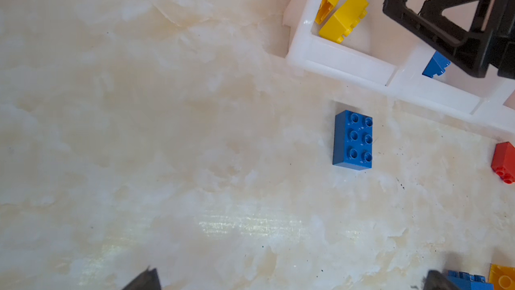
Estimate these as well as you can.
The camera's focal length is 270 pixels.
The small red brick at pixel x=507, y=162: left or right of the hand? From the hand's current position, the small red brick at pixel x=507, y=162 is to the right.
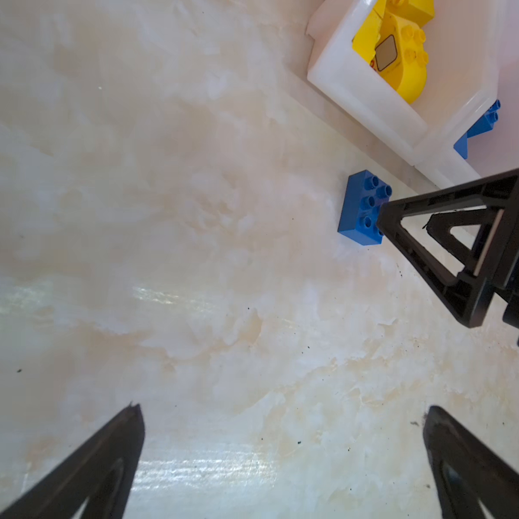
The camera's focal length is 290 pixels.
The blue oblong lego at pixel x=363, y=213: left or right of the hand? From the hand's current position, the blue oblong lego at pixel x=363, y=213 is to the right.
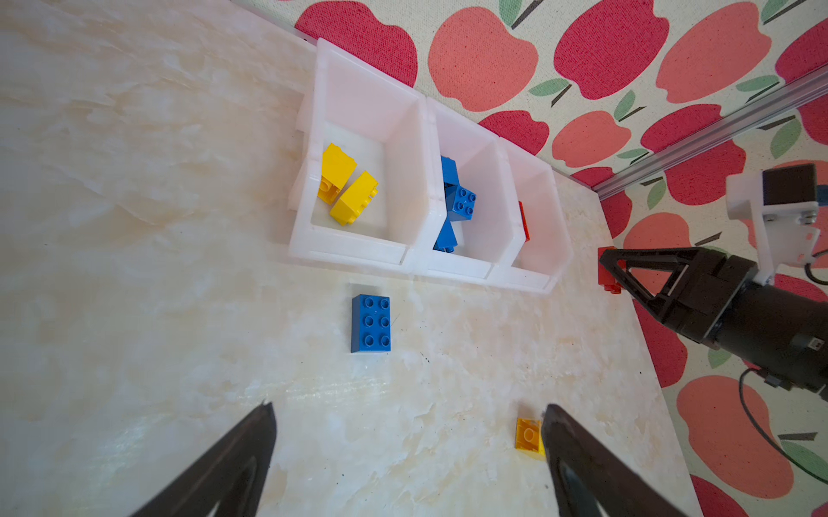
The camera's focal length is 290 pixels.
The blue bin at pixel x=462, y=268: left or right of the hand? From the hand's current position, the blue bin at pixel x=462, y=268 is to the right.
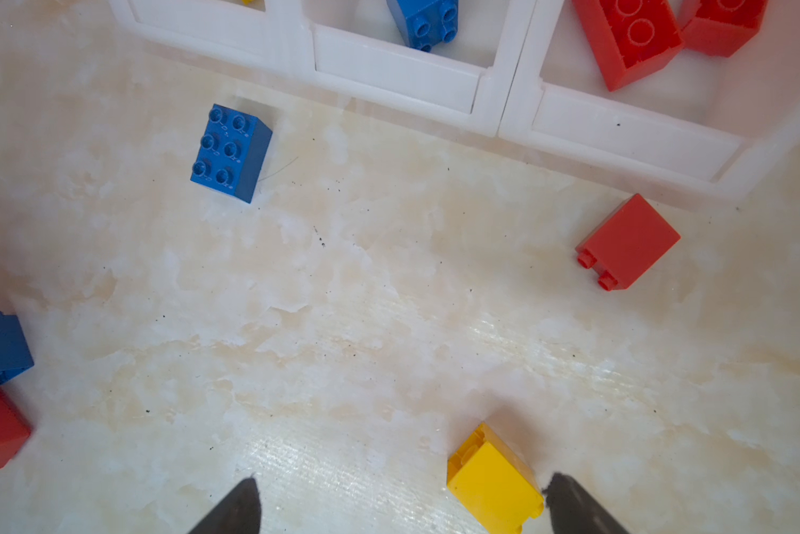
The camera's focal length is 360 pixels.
The yellow brick at pixel x=494, y=483: left or right of the hand? From the hand's current position, the yellow brick at pixel x=494, y=483 is to the right.
